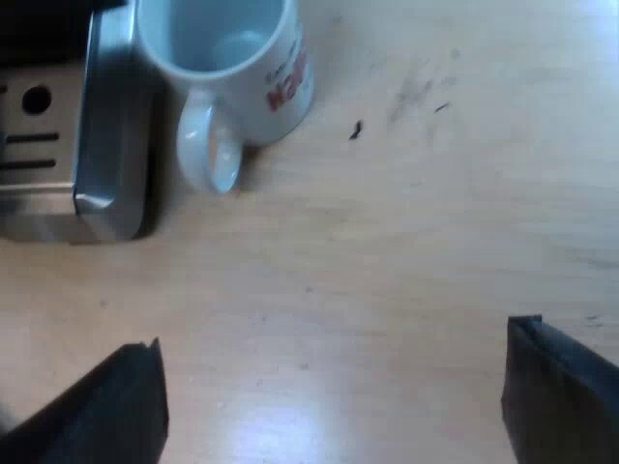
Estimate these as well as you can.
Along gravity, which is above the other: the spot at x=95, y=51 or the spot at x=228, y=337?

spot at x=95, y=51

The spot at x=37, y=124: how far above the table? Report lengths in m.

0.058

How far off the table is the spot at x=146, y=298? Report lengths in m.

0.000

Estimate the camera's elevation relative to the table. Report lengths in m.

0.365

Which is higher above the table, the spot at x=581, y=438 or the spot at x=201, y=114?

spot at x=581, y=438

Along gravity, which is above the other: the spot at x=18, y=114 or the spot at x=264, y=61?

spot at x=264, y=61

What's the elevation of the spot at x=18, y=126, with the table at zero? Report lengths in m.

0.058

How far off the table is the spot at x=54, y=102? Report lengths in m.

0.059

